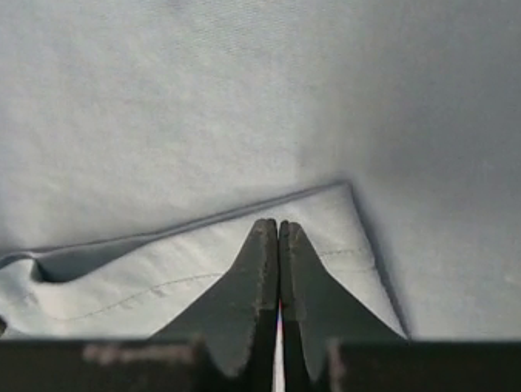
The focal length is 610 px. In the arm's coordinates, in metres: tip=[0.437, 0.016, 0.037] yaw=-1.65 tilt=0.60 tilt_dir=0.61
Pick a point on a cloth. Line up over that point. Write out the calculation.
Cloth: pixel (96, 10)
Spot straight below the gripper: (309, 195)
Error right in the image ≈ -0.066 m
Error up in the image ≈ 0.047 m
Image right, in the arm's axes = (cos(yaw), sin(yaw)) = (cos(-1.65), sin(-1.65)) = (-0.079, -0.997)
Image up, in the arm's axes = (-sin(yaw), cos(yaw)) = (0.997, -0.079)
Move = error right × image right + error up × image up = -0.066 × (-0.079, -0.997) + 0.047 × (0.997, -0.079) = (0.052, 0.062) m
Target = tip + move = (0.437, 0.016) + (0.052, 0.062) = (0.489, 0.078) m
Length of the move = √(0.052² + 0.062²) = 0.081 m
Lined up before moving (within 0.02 m)? 0.081 ≥ 0.02, so no
